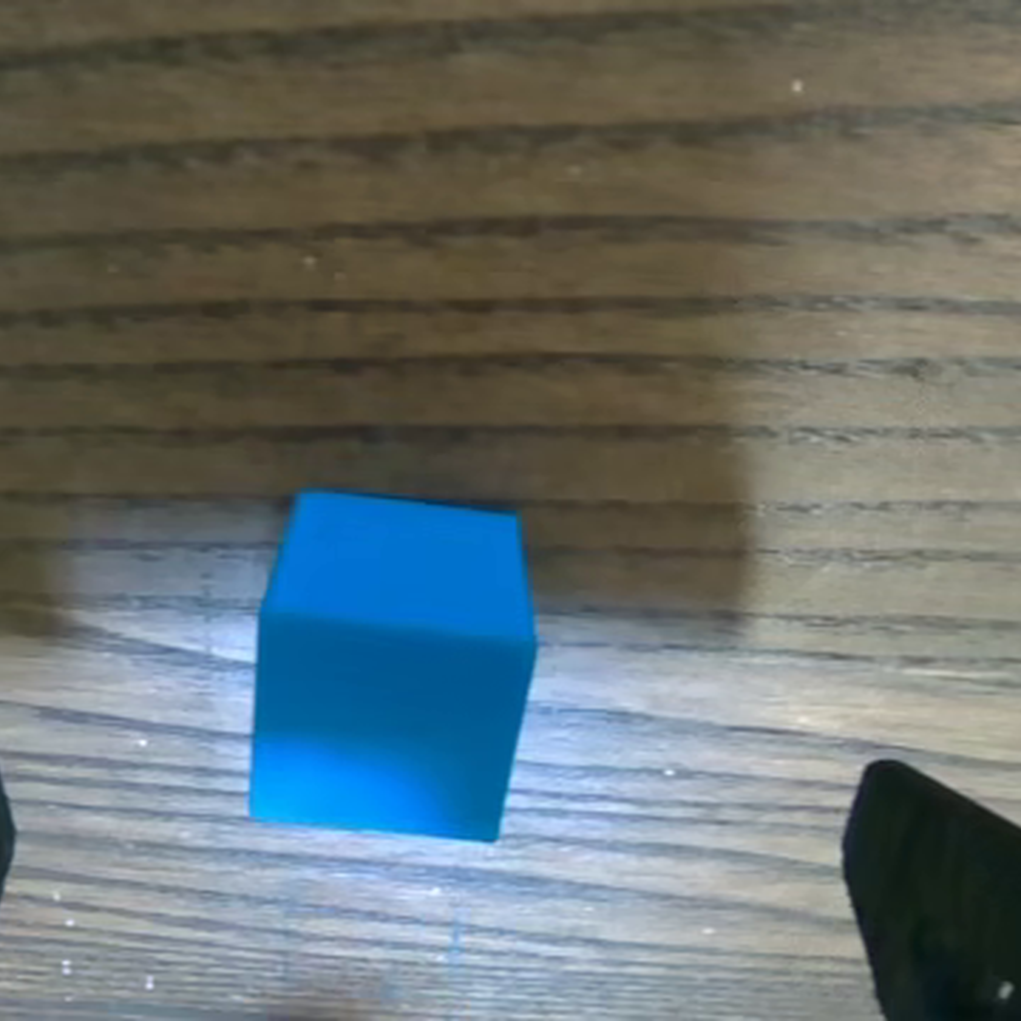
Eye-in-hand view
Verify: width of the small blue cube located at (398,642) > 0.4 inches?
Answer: Yes
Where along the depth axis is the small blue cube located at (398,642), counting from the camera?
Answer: Approx. 8.5 centimetres
